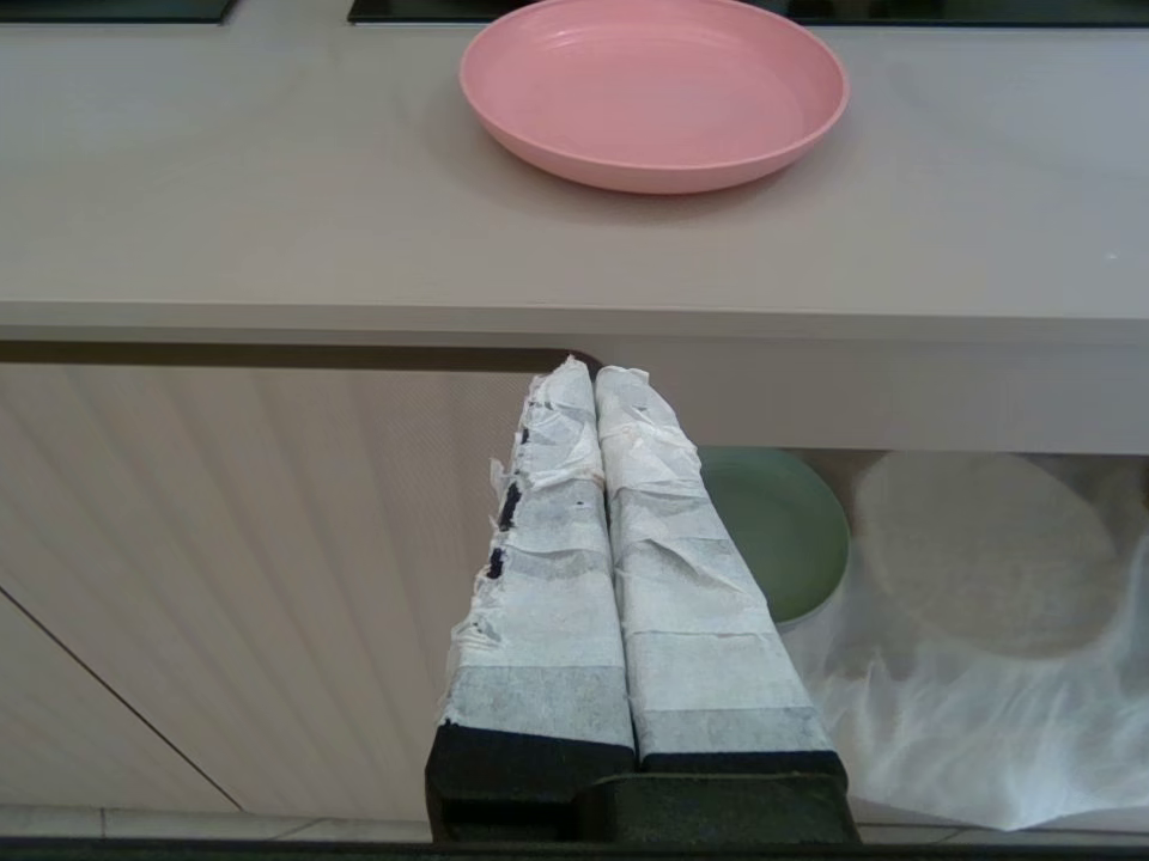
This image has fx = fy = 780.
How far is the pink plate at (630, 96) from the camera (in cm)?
37.9
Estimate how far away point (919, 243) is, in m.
0.33
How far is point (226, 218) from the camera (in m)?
0.35
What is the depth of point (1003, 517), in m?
0.73
